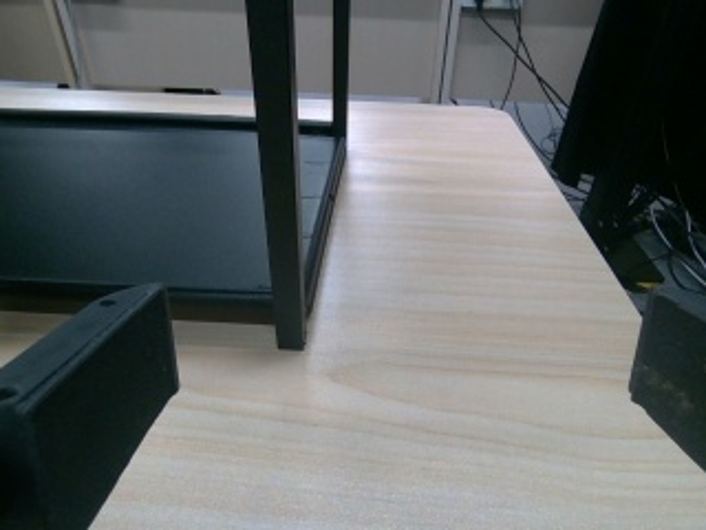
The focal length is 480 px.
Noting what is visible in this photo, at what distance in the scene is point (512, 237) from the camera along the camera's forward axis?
0.200 m

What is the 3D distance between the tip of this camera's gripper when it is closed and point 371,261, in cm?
7.0

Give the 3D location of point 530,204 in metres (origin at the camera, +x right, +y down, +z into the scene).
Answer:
(0.084, -0.029, 0.226)

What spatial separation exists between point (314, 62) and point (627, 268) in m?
0.994

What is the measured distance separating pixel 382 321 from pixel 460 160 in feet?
0.482

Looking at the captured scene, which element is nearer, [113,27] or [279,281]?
[279,281]

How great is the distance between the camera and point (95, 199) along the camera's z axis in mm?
200

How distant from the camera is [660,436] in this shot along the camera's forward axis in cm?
12.0

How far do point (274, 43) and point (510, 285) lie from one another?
0.118 metres

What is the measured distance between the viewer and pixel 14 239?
6.83 inches

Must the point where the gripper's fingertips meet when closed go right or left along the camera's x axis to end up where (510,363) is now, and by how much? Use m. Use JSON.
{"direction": "right", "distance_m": 0.036}

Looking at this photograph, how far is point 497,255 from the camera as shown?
0.189 m

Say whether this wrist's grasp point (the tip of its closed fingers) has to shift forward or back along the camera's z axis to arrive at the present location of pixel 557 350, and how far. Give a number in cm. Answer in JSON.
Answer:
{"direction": "forward", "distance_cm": 3.3}

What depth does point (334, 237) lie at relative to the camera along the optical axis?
0.195 meters

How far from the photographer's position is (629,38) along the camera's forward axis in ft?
2.941

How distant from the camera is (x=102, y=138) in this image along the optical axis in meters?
0.258

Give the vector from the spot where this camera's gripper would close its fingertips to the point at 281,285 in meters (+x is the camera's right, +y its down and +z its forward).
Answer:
(-0.029, -0.003, 0.015)

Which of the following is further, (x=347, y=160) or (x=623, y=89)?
(x=623, y=89)

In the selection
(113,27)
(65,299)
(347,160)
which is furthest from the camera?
(113,27)

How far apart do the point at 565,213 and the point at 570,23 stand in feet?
4.274

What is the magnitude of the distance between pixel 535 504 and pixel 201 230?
14.0 centimetres

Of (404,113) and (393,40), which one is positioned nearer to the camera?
(404,113)

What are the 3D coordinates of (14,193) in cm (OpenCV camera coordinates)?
(-14.3, -3.0, 20.3)

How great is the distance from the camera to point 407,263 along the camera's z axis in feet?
0.596

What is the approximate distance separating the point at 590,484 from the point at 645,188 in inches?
42.13

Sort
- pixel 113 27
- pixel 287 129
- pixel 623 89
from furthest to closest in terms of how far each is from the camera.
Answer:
pixel 113 27 → pixel 623 89 → pixel 287 129

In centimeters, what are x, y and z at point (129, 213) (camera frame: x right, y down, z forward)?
(-8.9, -2.1, 19.2)
